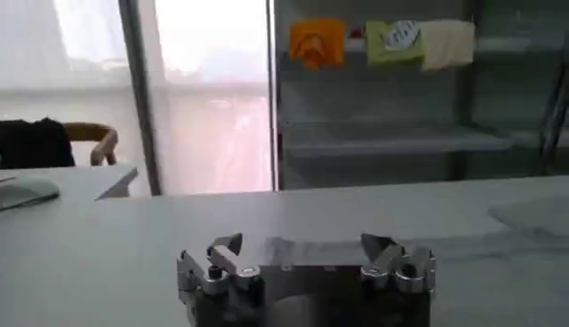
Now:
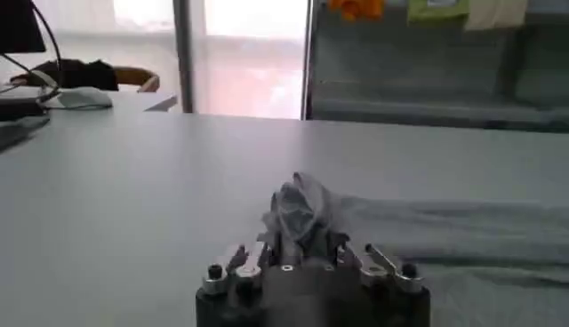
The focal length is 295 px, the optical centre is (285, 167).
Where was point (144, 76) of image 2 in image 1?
[100, 133]
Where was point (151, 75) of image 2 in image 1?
[108, 131]
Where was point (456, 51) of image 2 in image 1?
[414, 85]
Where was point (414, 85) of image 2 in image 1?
[379, 120]
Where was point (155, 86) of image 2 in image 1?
[113, 142]
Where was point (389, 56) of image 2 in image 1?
[352, 94]
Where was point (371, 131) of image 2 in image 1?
[355, 199]
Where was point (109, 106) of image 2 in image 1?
[56, 195]
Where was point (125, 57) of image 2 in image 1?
[79, 112]
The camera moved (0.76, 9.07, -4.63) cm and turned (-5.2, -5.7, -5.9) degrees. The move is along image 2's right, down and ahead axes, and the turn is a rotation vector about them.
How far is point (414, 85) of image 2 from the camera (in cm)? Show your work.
Same point in image 1: (379, 120)
Lens distortion: small
Without the rotation = (379, 120) rotated by (5.2, 5.7, 5.9) degrees = (421, 102)
Disparity in y = 102 - 85 = 17 px
Pixels from centre = 102 - 167 = -65 px
Depth = (focal length * move down - pixels from centre * move ahead) / disparity = (295 * 9.07 - (-65) * (-4.63)) / 17 = (2675.65 - 300.95) / 17 = 2374.7 / 17 = 139.7 cm
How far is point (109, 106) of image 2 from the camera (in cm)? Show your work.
Same point in image 1: (56, 195)
Lens distortion: small
Without the rotation = (56, 195) rotated by (5.2, 5.7, 5.9) degrees = (100, 147)
Disparity in y = 147 - 106 = 41 px
Pixels from centre = 147 - 167 = -20 px
Depth = (focal length * move down - pixels from centre * move ahead) / disparity = (295 * 9.07 - (-20) * (-4.63)) / 41 = (2675.65 - 92.6) / 41 = 2583.05 / 41 = 63.0 cm
